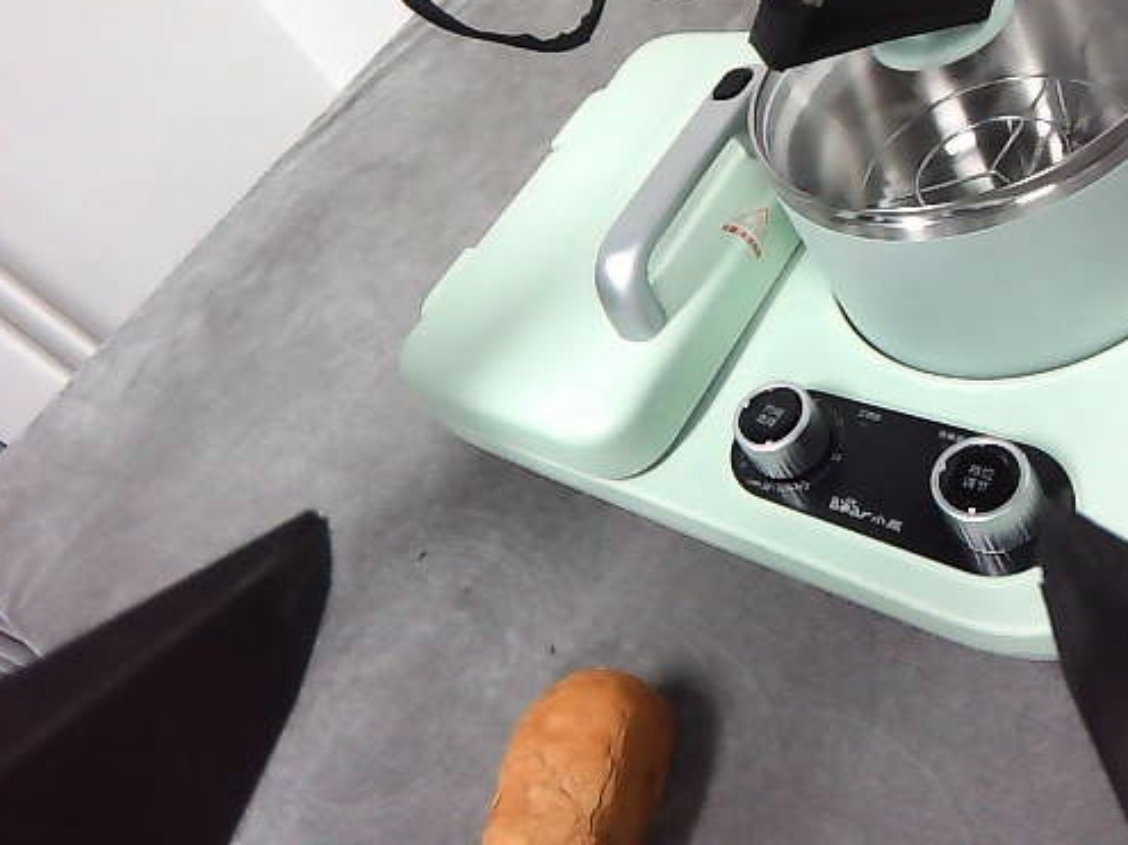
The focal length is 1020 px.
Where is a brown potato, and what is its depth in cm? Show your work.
Pixel: (582, 775)
Edges: (510, 747), (664, 786)
Span in the image = √((664 - 510)² + (786 - 747)²) = 159 px
Real span ≈ 6.0 cm
Depth = focal length × real span / span in the image = 1020 × 6.0 / 159 = 38.5 cm
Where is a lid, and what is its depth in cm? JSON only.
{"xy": [896, 144], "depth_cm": 41.0}
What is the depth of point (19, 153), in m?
1.386
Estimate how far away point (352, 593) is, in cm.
54.5
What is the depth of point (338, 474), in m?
0.615
